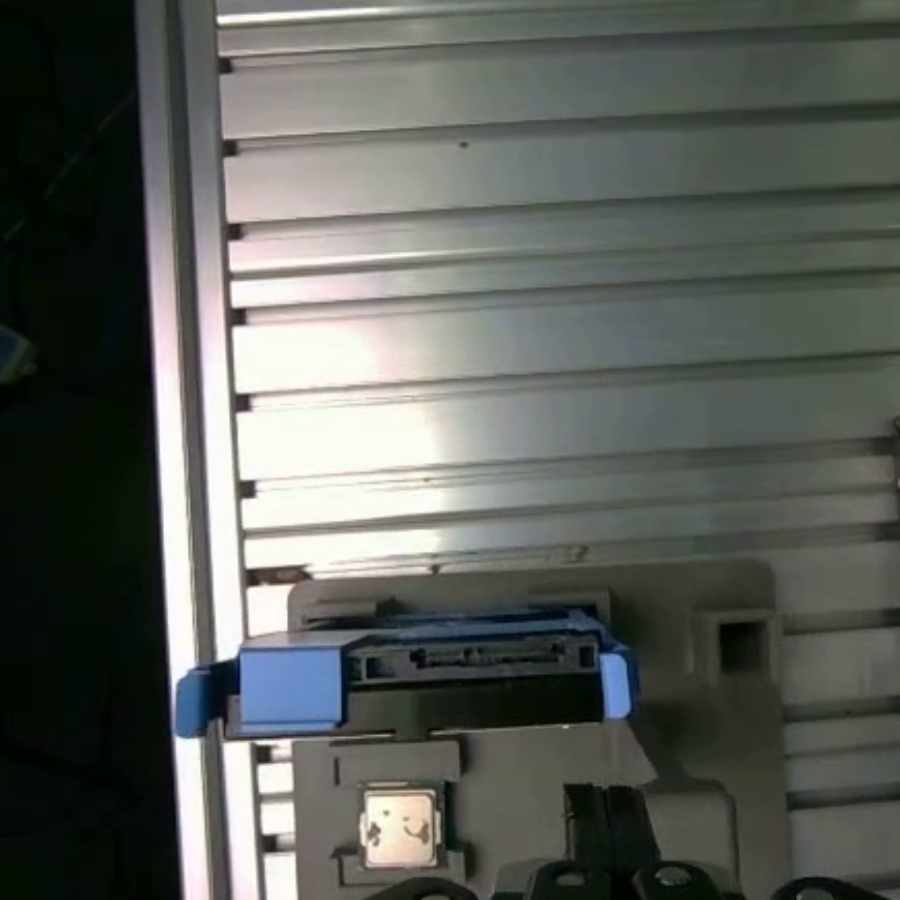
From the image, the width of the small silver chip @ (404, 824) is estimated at 34 mm.
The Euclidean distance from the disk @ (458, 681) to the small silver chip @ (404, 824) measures 161 mm.
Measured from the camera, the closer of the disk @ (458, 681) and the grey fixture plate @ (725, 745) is the disk.
